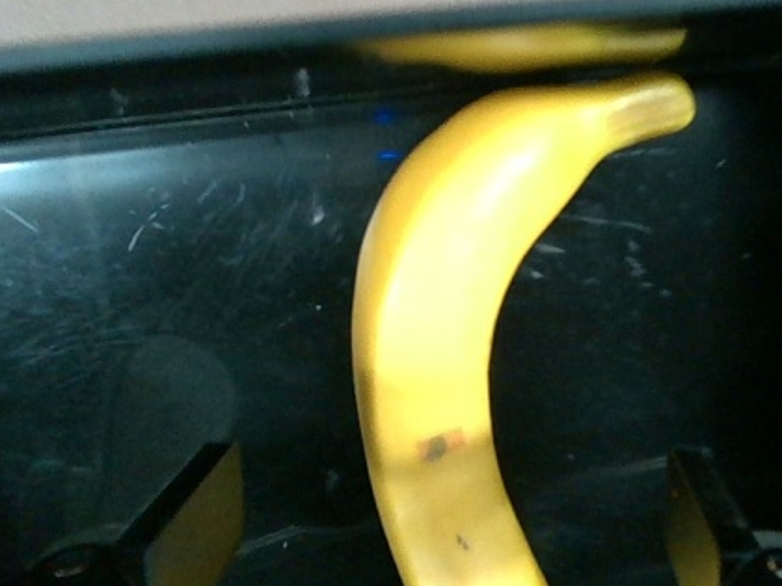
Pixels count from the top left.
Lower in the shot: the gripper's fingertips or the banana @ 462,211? the gripper's fingertips
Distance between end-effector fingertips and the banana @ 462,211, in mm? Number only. 63
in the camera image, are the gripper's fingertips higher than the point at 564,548 yes
